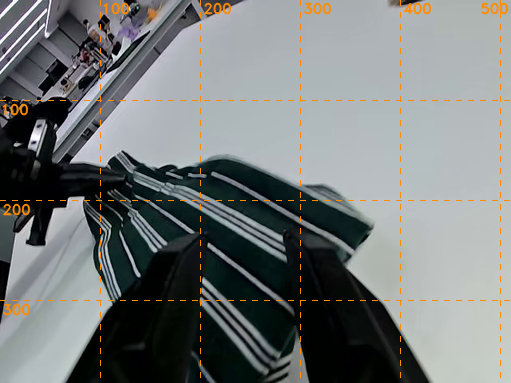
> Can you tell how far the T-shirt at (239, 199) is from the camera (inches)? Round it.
Around 7 in
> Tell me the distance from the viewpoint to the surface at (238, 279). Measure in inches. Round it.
Around 5 in
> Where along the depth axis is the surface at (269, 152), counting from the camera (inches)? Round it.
Around 8 in
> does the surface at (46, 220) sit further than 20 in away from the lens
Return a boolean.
False
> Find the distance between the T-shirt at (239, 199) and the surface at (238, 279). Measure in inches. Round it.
Around 2 in
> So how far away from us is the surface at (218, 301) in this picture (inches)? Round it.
Around 5 in
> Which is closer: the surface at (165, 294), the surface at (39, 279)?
The surface at (165, 294)
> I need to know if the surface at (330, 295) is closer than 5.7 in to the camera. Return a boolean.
True
